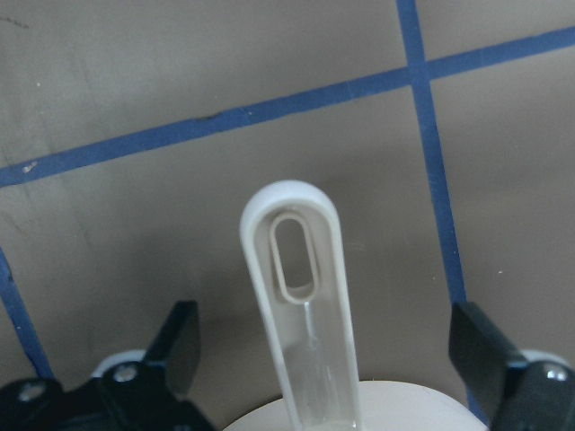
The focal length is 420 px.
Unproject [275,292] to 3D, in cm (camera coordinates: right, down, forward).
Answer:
(-0.8, 4.1, 21.9)

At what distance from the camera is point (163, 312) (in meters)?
0.222

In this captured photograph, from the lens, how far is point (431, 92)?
0.214 meters

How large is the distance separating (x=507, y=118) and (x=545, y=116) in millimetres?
22

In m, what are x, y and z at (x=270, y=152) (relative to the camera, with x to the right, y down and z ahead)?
(-0.010, -0.032, 0.212)

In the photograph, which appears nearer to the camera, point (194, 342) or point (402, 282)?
point (194, 342)

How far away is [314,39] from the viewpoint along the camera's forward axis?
205 millimetres

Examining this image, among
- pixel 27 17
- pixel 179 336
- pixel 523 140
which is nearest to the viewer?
pixel 179 336

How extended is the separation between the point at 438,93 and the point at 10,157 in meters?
0.217

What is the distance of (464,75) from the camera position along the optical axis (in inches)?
8.42

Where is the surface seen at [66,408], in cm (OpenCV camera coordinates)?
(-5.0, 4.3, 9.3)

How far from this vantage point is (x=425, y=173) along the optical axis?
22.1 centimetres

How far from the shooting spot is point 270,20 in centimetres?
20.2

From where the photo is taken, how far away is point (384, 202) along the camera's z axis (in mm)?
221

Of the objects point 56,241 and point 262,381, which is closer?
point 56,241

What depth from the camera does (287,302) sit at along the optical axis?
8.66 inches

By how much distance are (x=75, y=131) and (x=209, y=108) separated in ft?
0.217

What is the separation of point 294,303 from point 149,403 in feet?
0.433

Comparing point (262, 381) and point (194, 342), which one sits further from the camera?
point (262, 381)

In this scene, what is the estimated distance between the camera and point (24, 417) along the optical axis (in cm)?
8.9

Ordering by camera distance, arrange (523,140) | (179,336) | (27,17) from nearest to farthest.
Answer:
(179,336) < (27,17) < (523,140)

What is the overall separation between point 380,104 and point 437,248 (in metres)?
0.084

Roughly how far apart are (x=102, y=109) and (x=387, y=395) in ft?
0.695
